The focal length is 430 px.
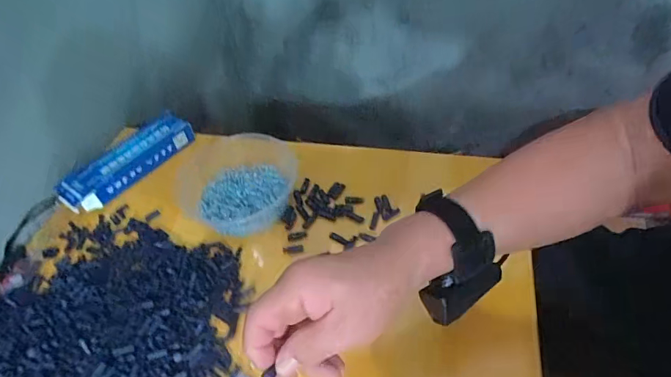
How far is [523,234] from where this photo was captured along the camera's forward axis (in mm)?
352

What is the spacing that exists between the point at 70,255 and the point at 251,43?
1.818 ft

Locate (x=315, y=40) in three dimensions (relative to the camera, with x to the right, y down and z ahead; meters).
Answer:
(-0.039, -0.289, 0.842)

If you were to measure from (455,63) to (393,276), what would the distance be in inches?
25.96

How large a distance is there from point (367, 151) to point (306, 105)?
0.491m

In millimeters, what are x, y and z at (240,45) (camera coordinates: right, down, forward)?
(-200, -299, 905)

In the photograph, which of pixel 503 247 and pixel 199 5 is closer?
pixel 503 247

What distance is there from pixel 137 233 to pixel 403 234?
0.354 metres

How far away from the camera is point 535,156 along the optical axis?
347 millimetres

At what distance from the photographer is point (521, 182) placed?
13.53 inches

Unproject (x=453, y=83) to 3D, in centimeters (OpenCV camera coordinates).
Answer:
(25.0, -22.1, 90.8)

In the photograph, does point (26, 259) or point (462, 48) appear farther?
point (462, 48)

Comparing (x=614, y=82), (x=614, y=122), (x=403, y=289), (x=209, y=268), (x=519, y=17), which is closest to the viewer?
(x=403, y=289)

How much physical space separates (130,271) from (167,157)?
18.8 centimetres

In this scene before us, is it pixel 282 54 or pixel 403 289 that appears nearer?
pixel 403 289

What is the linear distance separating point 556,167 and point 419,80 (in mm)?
604

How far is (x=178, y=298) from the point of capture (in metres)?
0.446

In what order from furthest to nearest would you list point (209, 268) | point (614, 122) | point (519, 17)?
point (519, 17), point (209, 268), point (614, 122)

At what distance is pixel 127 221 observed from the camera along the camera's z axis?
1.787 ft

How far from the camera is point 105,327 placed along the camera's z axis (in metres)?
0.418

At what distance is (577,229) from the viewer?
0.355 metres

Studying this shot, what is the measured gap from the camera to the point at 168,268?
0.474 m

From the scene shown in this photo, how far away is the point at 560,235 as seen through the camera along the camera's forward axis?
35.7cm
